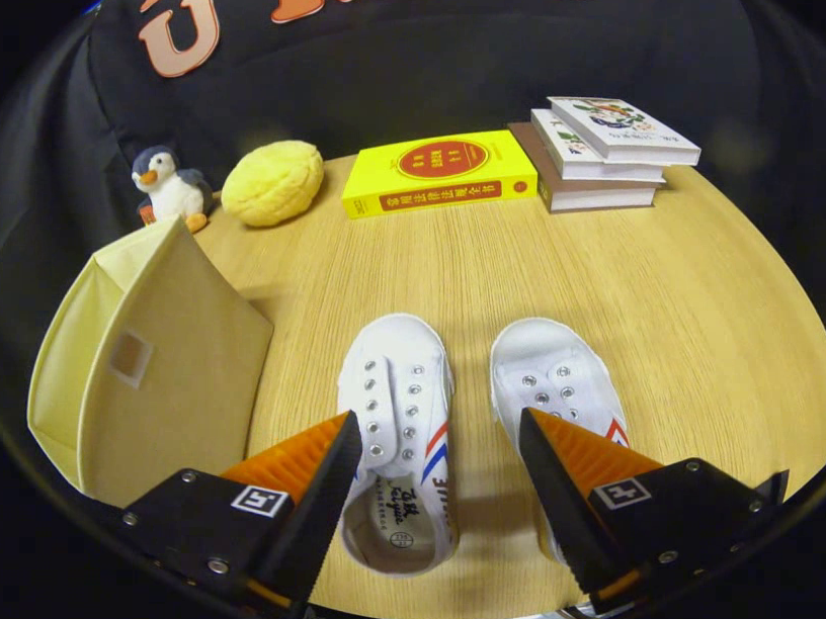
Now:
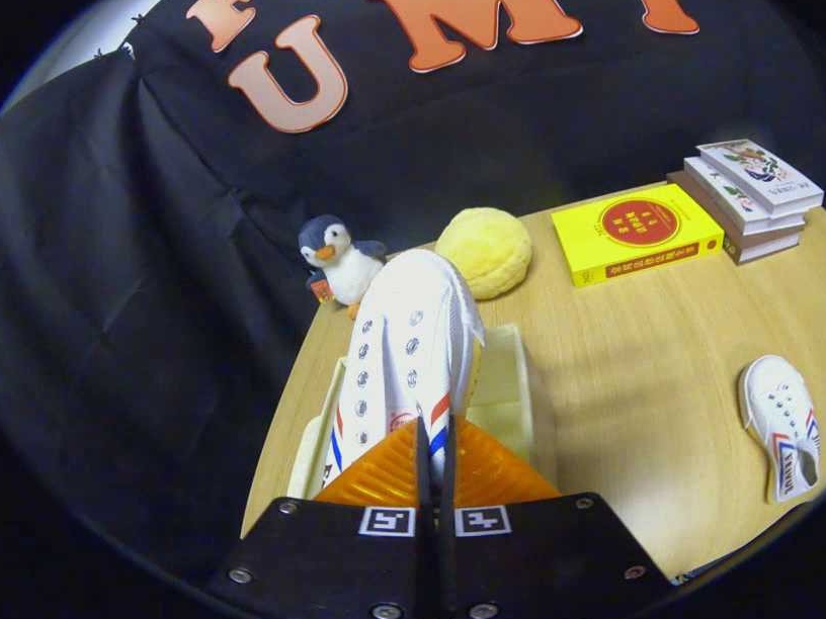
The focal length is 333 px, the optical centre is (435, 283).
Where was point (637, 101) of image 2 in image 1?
[496, 51]
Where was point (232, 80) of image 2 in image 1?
[141, 34]
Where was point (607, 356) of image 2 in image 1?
[344, 289]
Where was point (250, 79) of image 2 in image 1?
[153, 33]
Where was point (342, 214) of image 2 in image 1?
[198, 154]
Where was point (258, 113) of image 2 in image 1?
[150, 61]
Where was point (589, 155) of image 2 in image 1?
[431, 101]
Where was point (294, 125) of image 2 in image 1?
[172, 71]
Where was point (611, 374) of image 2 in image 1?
[339, 308]
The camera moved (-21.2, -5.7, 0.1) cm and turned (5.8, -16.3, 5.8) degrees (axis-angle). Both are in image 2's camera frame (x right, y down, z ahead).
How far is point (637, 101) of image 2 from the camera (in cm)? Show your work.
In image 1: (496, 51)
Lens distortion: too large to triangulate
Depth ~ 50.1 cm
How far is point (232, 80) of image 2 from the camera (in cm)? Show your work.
In image 1: (141, 34)
Lens distortion: too large to triangulate
Depth ~ 57.7 cm
